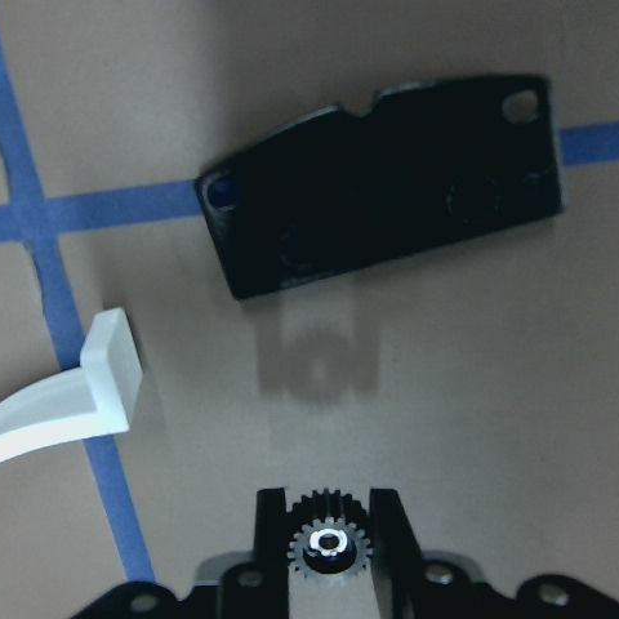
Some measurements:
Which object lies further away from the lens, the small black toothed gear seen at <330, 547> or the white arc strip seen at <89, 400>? My answer is the white arc strip.
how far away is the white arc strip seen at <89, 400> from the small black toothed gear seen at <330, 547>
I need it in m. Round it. My estimate is 0.07 m.
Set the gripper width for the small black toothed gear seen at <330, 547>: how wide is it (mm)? Looks like 16 mm.
